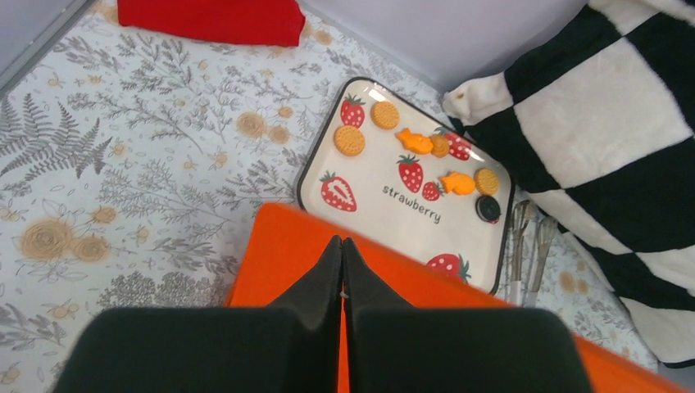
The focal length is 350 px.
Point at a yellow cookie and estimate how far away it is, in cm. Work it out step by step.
Position in the image: (348, 138)
Edge pixels: (338, 128), (361, 152)
Size in the image = sqrt((361 - 338)**2 + (152 - 128)**2) = 33 px
True size ~ 4.9 cm
Distance from the camera = focal length * true size / size in the image = 350 * 4.9 / 33 = 52.0 cm
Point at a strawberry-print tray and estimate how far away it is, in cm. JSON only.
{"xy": [374, 190], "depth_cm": 53.3}
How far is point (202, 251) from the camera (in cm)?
42.1
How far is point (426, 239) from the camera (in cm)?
54.4
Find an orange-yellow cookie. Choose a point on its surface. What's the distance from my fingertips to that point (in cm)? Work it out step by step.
Where the fingertips would meet: pixel (344, 244), depth ~ 14.9 cm
Orange-yellow cookie: pixel (415, 142), depth ~ 57.6 cm
Forward = object depth - fingertip depth = 57.6 - 14.9 = 42.7 cm
Right of the fingertips ~ 11.1 cm
Down from the fingertips ~ -11.3 cm
Straight-line distance = sqrt(forward**2 + right**2 + down**2) = sqrt(42.7**2 + 11.1**2 + (-11.3)**2) = 45.5 cm
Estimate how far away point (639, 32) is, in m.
0.41
